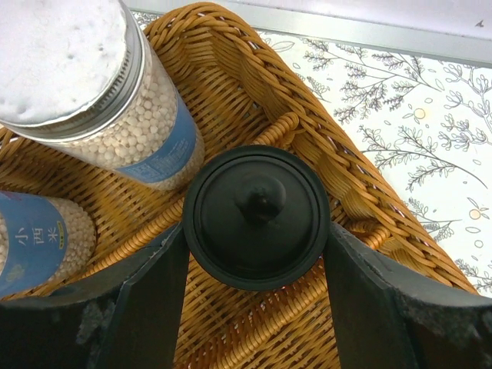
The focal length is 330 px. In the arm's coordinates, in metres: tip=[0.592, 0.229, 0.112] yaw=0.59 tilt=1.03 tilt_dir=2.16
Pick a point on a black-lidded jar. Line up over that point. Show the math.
Black-lidded jar: pixel (256, 217)
Spot straight below the gripper: (256, 229)
Error right in the picture ≈ 0.001 m
Error up in the picture ≈ 0.003 m
Picture right, in the arm's axes = (cos(yaw), sin(yaw)) = (cos(0.59), sin(0.59)) = (0.831, 0.556)
Picture up, in the arm's axes = (-sin(yaw), cos(yaw)) = (-0.556, 0.831)
Move = error right × picture right + error up × picture up = 0.001 × (0.831, 0.556) + 0.003 × (-0.556, 0.831) = (-0.001, 0.003) m
Target = tip + move = (0.592, 0.229) + (-0.001, 0.003) = (0.591, 0.232) m
Distance to move = √((-0.001)² + 0.003²) = 0.003 m
Lined up before moving (within 0.02 m)? 0.003 < 0.02, so yes
